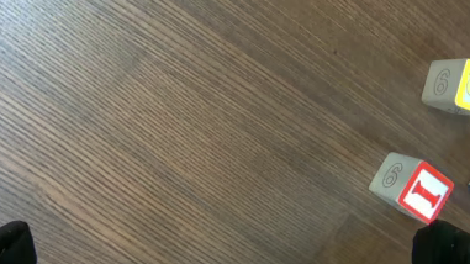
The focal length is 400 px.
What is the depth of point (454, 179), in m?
0.28
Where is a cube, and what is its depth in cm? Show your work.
Location: (412, 186)
Edges: (398, 209), (426, 162)
Span in the image = sqrt((426 - 398)^2 + (209 - 162)^2) = 55 px
Real span: about 3.2 cm
Depth = focal length * real span / span in the image = 400 * 3.2 / 55 = 23.3 cm
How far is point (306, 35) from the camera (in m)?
0.25
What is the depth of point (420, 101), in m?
0.27
